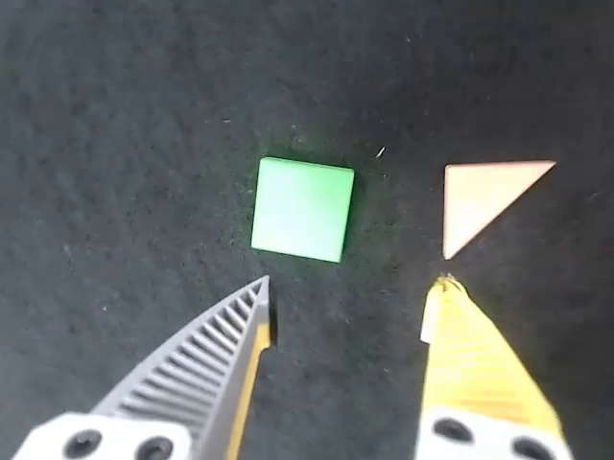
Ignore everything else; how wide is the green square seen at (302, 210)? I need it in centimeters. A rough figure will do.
I'd estimate 4 cm.
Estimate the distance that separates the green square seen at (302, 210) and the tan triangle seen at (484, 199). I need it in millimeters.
Somewhere around 66 mm.
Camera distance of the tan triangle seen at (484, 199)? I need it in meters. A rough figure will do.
I'd say 0.16 m.
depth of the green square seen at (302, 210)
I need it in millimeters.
Estimated at 164 mm.
